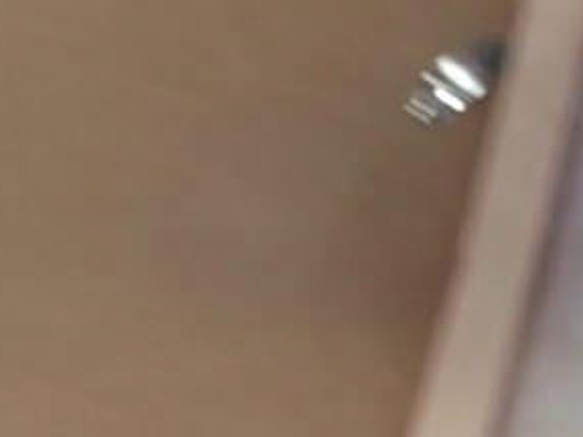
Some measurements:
Input: Is the separation between pixel (239,369) and the camera under 0.37 meters?
Output: Yes
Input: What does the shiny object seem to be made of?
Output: It seems to be made of metal.
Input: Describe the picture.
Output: A blurry close-up shows a plain brown surface with a pale strip along its right edge and a small shiny silvery object near the top right.
Input: Distance from pixel (294,53) to the board at pixel (11,205)? Round it.
Output: 0.07 meters
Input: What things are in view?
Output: Brown surface, pale edge strip, small shiny silvery object
Input: I need to know if pixel (94,118) is closer than 0.1 meters to the camera.
Output: No
Input: the depth at the rail at pixel (517,227)? Round it.
Output: 0.22 meters
